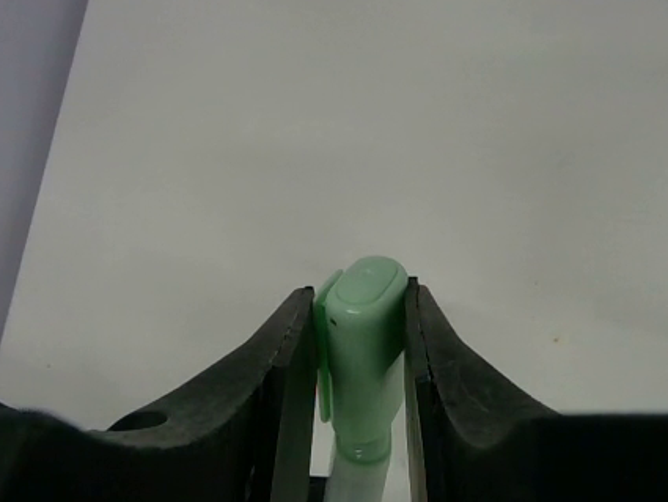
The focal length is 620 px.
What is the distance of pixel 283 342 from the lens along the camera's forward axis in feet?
0.36

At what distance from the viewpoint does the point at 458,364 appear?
9.6 centimetres

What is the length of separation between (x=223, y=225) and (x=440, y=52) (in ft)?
0.61

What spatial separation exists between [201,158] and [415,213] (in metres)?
0.20

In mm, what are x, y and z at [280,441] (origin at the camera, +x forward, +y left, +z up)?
(93, 8, -28)

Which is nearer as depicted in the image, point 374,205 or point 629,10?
point 629,10

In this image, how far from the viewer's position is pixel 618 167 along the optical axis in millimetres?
254

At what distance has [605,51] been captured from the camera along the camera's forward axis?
264 millimetres

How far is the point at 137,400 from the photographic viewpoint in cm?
46.1

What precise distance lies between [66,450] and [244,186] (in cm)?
38.1

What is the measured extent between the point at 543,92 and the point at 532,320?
10.6 cm

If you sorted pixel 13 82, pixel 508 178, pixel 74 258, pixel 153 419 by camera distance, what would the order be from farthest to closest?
pixel 13 82 > pixel 74 258 > pixel 508 178 > pixel 153 419

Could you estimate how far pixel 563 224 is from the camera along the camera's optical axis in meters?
0.27

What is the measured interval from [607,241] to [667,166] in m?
0.04

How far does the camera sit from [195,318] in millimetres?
429

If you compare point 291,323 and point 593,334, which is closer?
point 291,323

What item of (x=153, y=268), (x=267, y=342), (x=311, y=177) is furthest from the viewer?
(x=153, y=268)

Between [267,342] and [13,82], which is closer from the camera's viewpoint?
[267,342]

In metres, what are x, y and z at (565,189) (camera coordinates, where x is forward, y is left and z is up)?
(0.269, -0.103, 0.027)

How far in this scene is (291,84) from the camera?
40.0 cm

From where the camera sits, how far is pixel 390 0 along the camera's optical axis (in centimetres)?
35.4

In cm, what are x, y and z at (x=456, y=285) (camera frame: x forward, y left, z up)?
(29.9, -6.0, -1.7)
